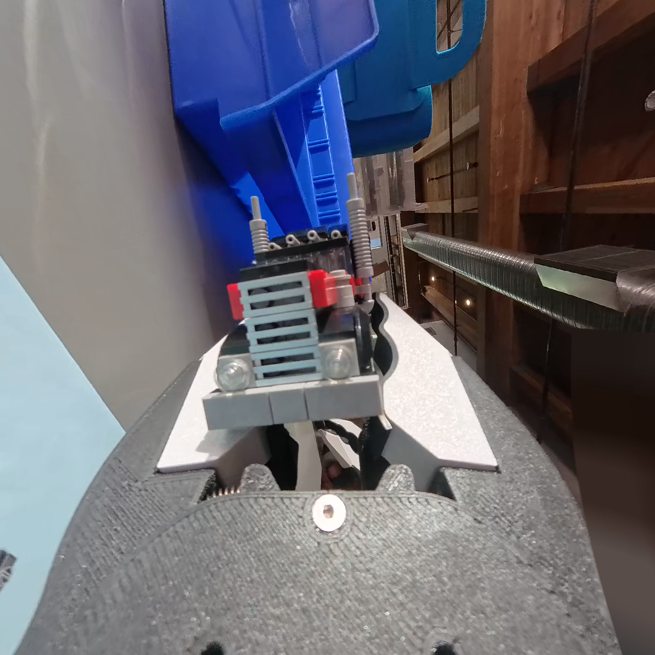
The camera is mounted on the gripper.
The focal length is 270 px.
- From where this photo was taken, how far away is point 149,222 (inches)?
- approximately 4.2 in
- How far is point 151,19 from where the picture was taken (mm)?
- approximately 133 mm
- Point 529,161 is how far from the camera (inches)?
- approximately 127.3 in
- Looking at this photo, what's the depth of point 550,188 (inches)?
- approximately 122.7 in
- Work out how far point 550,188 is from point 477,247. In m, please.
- approximately 0.937 m
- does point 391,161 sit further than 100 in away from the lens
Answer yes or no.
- no
